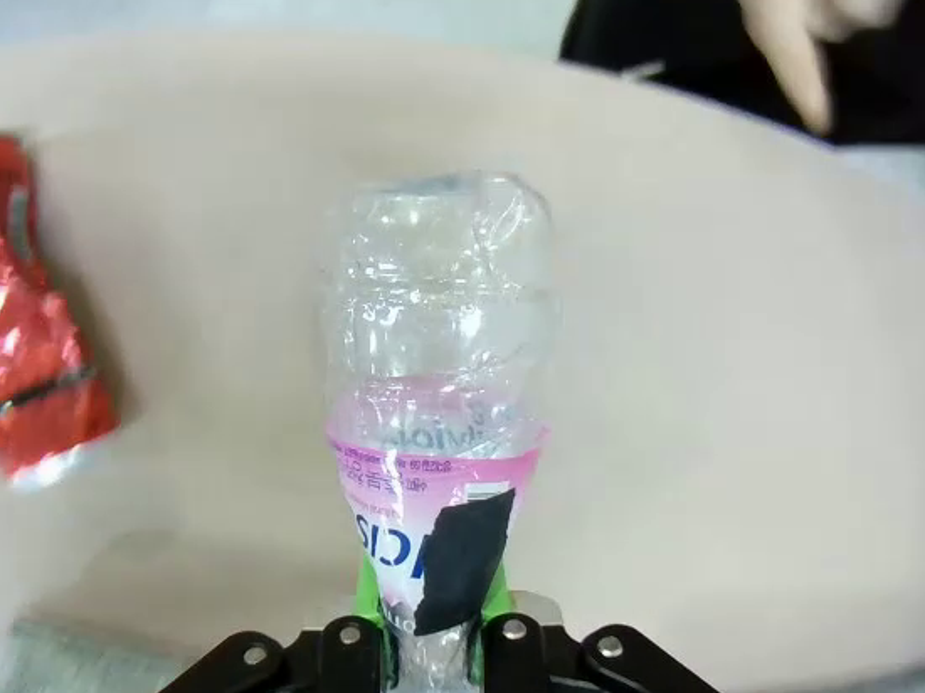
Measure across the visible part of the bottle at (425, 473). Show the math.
True size ≈ 3.6 cm
Edges: (341, 478), (534, 467)
Size in the image = √((534 - 341)² + (478 - 467)²) = 193 px
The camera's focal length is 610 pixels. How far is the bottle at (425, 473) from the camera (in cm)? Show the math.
Depth = focal length × true size / size in the image = 610 × 3.6 / 193 = 11.4 cm
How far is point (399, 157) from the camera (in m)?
0.198
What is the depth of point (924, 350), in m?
0.214
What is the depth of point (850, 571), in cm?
24.9
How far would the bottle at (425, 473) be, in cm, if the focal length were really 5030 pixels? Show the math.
Depth = focal length × true size / size in the image = 5030 × 3.6 / 193 = 93.8 cm
